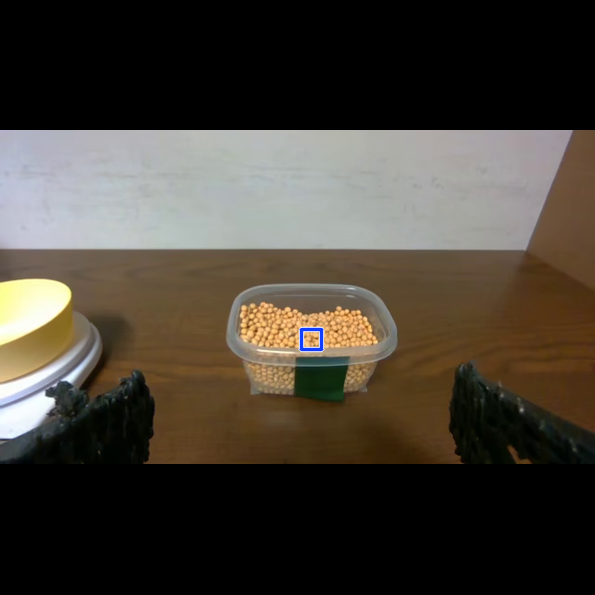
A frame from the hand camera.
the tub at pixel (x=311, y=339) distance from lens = 11.6in
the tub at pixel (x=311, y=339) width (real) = 5.9in
